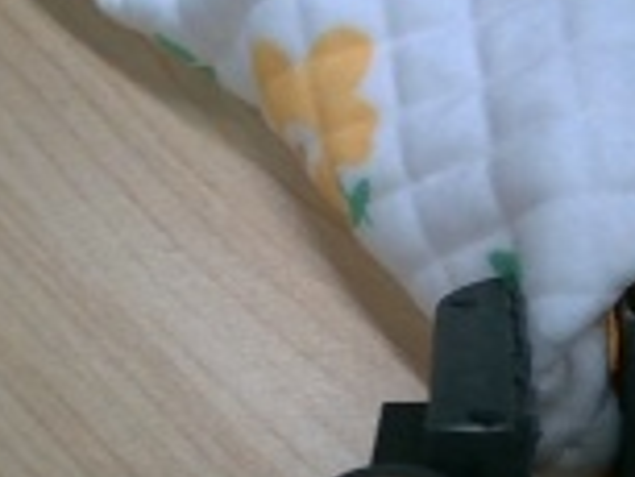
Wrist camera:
Q: Using depth, how far is the point at column 267, row 313 from the point at column 188, row 275? Report lengths in inches.
A: 0.5
Q: Compare the point at column 118, row 118 with the point at column 14, row 433: which one is closer to the camera?
A: point at column 14, row 433
Q: Which is the more faraway one, the point at column 446, row 159 or the point at column 188, row 275?
A: point at column 188, row 275
Q: Work out how far the point at column 371, row 350 is from the point at column 14, row 433. Report lengths in inches.
A: 1.9
Q: What's the camera depth reading for the point at column 35, row 433? Report lengths in inches.
A: 5.1
Q: the depth at the point at column 371, row 350? Report lengths in inches.
A: 5.1
Q: depth from camera for the point at column 267, row 313
Report lengths in inches.
A: 5.3
